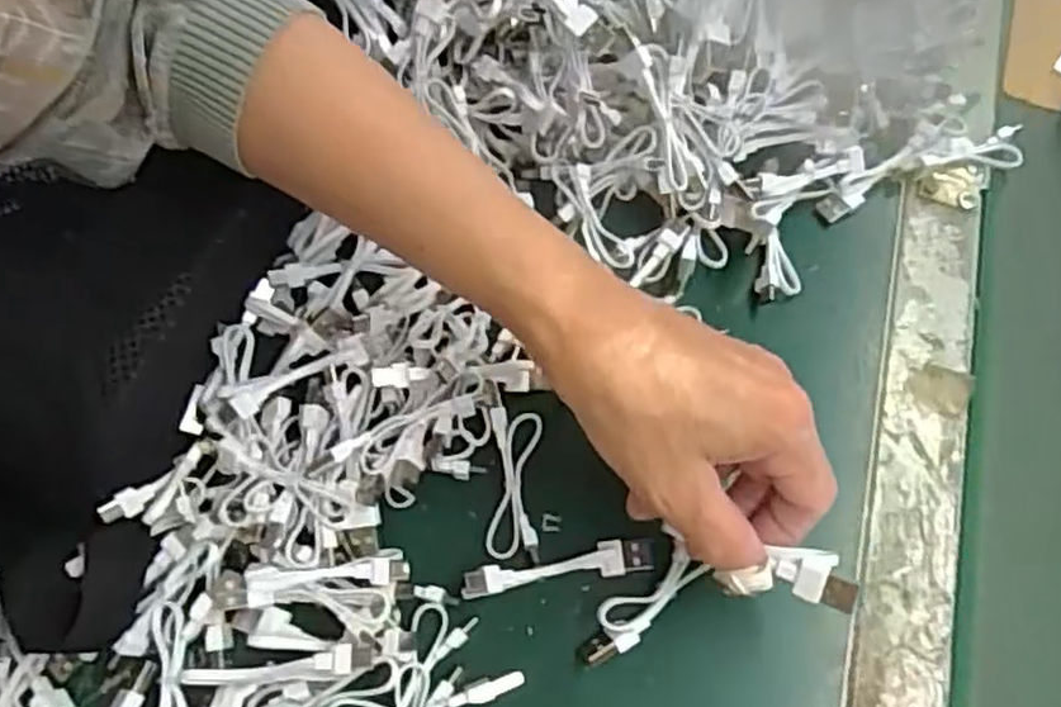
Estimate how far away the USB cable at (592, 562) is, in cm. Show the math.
Opposite edges: (462, 581), (658, 554)
Actual size ≈ 8.2 cm
Size in the image = √((658 - 462)² + (581 - 554)²) = 198 px
Focal length ≈ 860 px
Distance from the camera = focal length · actual size / size in the image = 860 · 8.2 / 198 = 35.6 cm
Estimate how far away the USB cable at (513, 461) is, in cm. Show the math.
Opposite edges: (504, 389), (498, 564)
Actual size ≈ 7.6 cm
Size in the image = √((504 - 498)² + (564 - 389)²) = 175 px
Distance from the camera = focal length · actual size / size in the image = 860 · 7.6 / 175 = 37.3 cm
